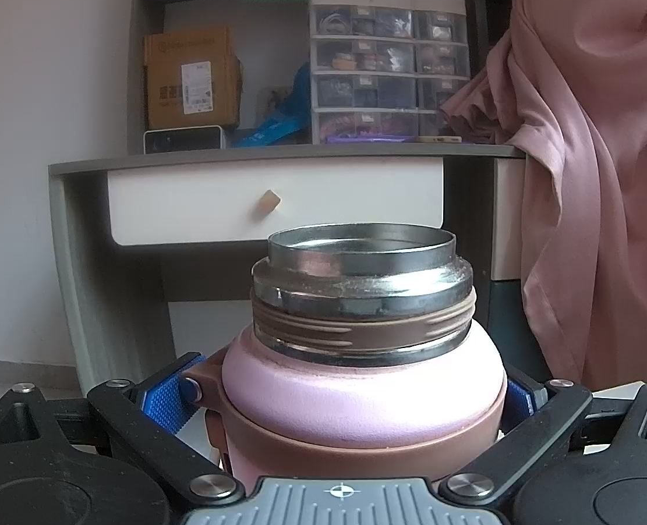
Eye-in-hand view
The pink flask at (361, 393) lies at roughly 8.7 cm from the camera.
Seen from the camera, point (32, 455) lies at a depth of 6.4 cm.
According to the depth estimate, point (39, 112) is 120.5 cm from the camera.
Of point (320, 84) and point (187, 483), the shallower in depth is point (187, 483).
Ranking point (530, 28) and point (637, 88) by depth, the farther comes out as point (530, 28).
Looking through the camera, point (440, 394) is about 8.8 cm away.
